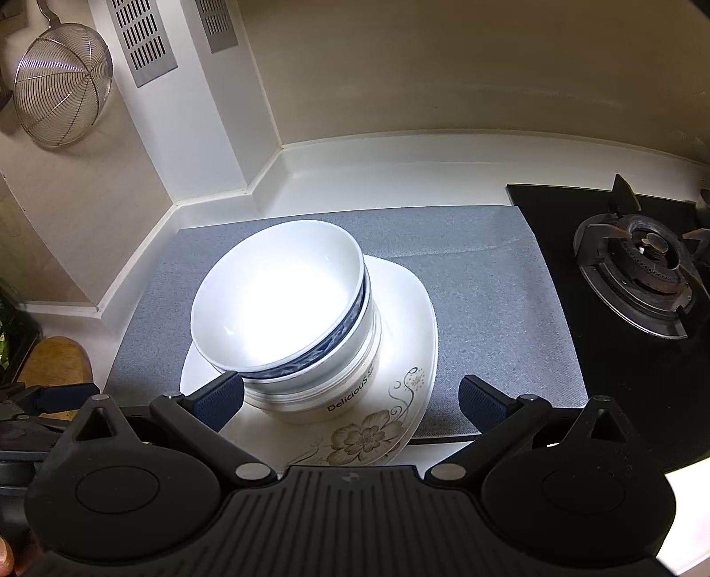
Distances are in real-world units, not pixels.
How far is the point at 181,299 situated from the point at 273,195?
226 mm

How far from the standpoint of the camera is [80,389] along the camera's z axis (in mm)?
177

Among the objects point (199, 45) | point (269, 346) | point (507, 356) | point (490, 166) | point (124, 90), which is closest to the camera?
point (269, 346)

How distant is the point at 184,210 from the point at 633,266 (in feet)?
2.017

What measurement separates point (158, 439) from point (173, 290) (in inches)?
14.15

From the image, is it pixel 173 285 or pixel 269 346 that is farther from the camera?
pixel 173 285

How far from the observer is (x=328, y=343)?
6.73 inches

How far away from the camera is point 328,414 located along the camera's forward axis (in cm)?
22.2

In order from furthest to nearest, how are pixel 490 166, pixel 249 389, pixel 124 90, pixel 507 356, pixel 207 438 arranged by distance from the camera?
pixel 490 166 > pixel 124 90 > pixel 507 356 > pixel 249 389 > pixel 207 438

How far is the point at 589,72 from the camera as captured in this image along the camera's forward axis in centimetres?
32.7

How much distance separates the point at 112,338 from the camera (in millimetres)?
358

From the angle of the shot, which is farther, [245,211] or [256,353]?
[245,211]

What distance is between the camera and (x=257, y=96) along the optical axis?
441 mm

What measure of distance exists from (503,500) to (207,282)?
22.1 centimetres

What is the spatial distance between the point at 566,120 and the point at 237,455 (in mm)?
604

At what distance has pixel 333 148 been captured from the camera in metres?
0.517

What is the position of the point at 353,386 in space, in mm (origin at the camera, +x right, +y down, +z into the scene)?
(1, 59, 215)

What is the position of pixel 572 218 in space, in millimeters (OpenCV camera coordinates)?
(292, -105, 360)

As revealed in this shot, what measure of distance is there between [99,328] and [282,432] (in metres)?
0.316

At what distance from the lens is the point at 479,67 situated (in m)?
0.380

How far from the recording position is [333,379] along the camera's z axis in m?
0.196

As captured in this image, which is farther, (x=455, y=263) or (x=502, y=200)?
(x=502, y=200)

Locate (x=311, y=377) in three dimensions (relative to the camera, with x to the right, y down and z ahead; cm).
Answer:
(-2.2, 4.5, 18.3)
